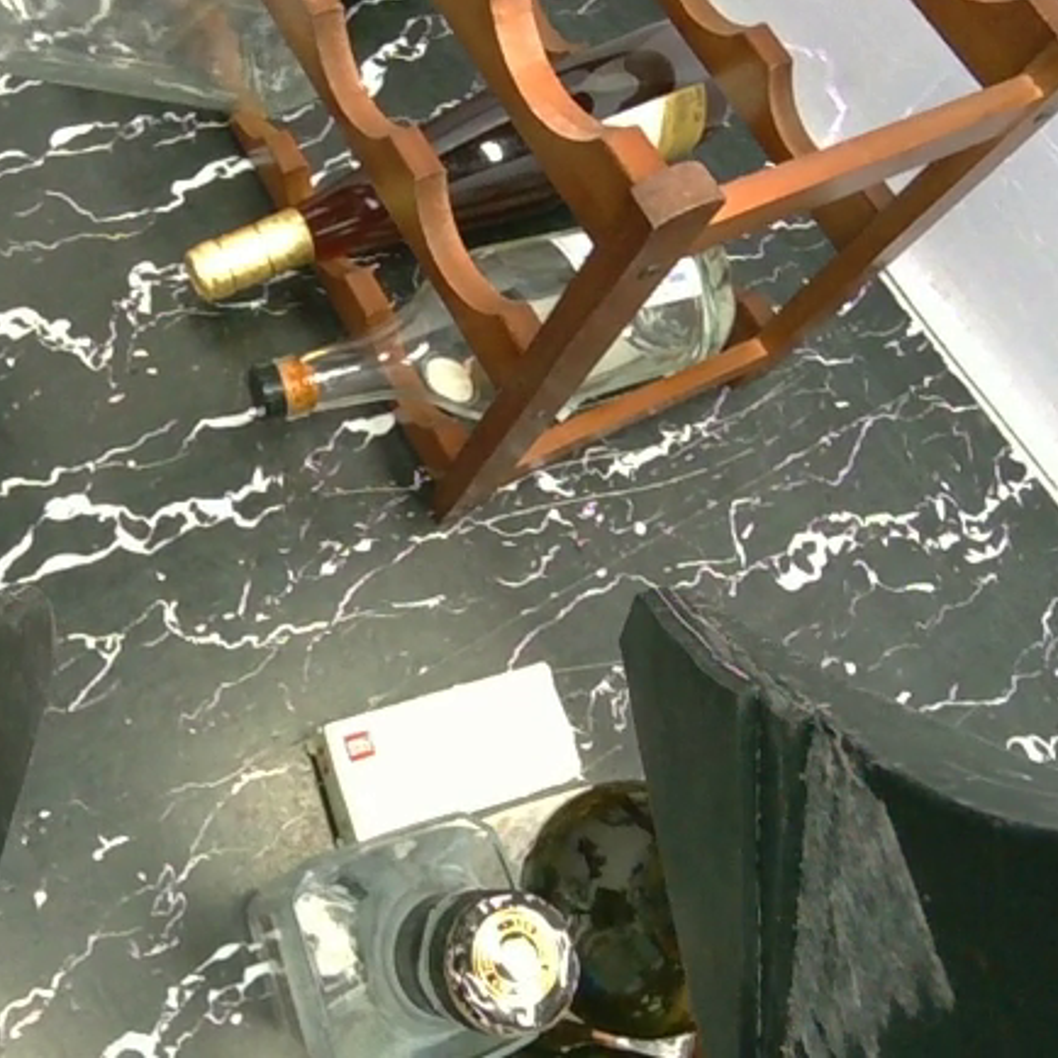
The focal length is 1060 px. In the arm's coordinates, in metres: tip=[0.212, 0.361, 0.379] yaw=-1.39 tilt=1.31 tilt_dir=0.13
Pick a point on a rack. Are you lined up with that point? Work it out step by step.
Rack: pixel (649, 205)
Going straight down, the gripper lands at: (229, 859)
Error right in the image ≈ 0.103 m
Error up in the image ≈ 0.160 m
Image right, in the arm's axes = (cos(yaw), sin(yaw)) = (cos(-1.39), sin(-1.39)) = (0.180, -0.984)
Image up, in the arm's axes = (-sin(yaw), cos(yaw)) = (0.984, 0.180)
Move = error right · image right + error up · image up = 0.103 · (0.180, -0.984) + 0.160 · (0.984, 0.180) = (0.176, -0.073) m
Target = tip + move = (0.212, 0.361) + (0.176, -0.073) = (0.388, 0.288) m
Distance to move = √(0.176² + (-0.073)²) = 0.191 m
Lined up (within 0.02 m)? 0.191 ≥ 0.02, so no
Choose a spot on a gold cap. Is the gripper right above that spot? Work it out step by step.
Gold cap: pixel (240, 259)
Going straight down, the gripper lands at: (229, 859)
Error right in the image ≈ -0.013 m
Error up in the image ≈ 0.287 m
Image right, in the arm's axes = (cos(yaw), sin(yaw)) = (cos(-1.39), sin(-1.39)) = (0.180, -0.984)
Image up, in the arm's axes = (-sin(yaw), cos(yaw)) = (0.984, 0.180)
Move = error right · image right + error up · image up = -0.013 · (0.180, -0.984) + 0.287 · (0.984, 0.180) = (0.280, 0.064) m
Target = tip + move = (0.212, 0.361) + (0.280, 0.064) = (0.492, 0.425) m
Distance to move = √(0.280² + 0.064²) = 0.287 m
Lined up (within 0.02 m)? 0.287 ≥ 0.02, so no
